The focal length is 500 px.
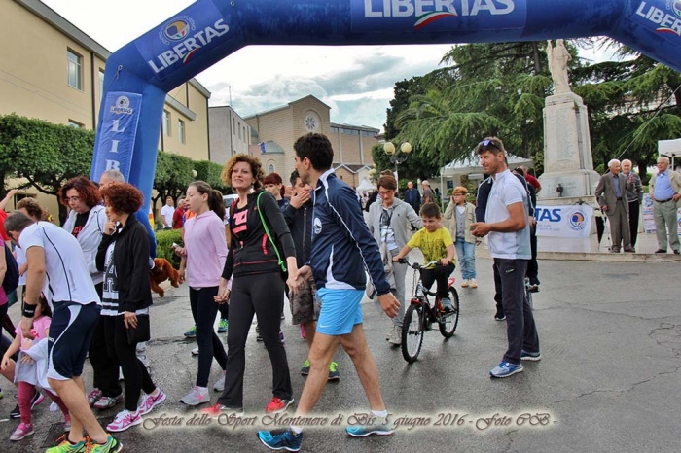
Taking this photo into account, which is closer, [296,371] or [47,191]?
[296,371]

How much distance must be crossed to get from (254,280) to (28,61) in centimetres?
2119

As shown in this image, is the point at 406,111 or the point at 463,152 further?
the point at 406,111

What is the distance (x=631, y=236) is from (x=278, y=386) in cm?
1024

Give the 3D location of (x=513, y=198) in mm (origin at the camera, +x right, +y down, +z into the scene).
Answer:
(1534, -246, 4430)

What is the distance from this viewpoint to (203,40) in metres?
6.16

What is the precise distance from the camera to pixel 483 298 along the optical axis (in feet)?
25.9

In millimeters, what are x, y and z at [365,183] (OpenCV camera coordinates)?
(2668, -4656, 53625)

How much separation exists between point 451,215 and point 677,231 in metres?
5.18

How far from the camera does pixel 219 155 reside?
51.3 meters

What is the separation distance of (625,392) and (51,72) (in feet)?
78.9

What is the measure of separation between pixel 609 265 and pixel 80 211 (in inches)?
380

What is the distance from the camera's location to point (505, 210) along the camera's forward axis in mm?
4562

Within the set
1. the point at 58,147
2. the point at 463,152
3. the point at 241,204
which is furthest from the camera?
the point at 463,152

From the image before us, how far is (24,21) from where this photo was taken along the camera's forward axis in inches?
770

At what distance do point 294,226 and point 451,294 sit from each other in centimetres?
225

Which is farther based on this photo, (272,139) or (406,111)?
(272,139)

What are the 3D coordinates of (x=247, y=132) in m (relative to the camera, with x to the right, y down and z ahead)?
(-11.52, -11.65, 61.84)

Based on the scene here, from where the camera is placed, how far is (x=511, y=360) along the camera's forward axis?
14.6ft

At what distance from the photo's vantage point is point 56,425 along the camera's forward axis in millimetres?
3826

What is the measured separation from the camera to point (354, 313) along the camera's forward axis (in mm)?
3279

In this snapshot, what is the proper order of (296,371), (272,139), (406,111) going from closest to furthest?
(296,371)
(406,111)
(272,139)

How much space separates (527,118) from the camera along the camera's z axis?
24.1 meters
